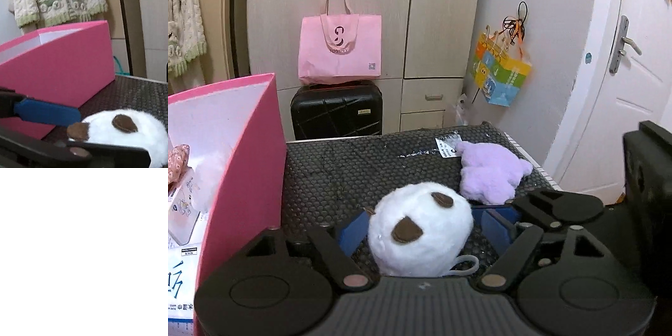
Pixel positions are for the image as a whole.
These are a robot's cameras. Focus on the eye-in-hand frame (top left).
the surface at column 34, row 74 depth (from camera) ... 22.2 centimetres
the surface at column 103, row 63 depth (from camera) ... 32.3 centimetres
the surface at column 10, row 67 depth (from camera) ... 19.6 centimetres
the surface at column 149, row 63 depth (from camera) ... 109.3 centimetres
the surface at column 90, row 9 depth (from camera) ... 112.9 centimetres
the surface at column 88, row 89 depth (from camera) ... 30.2 centimetres
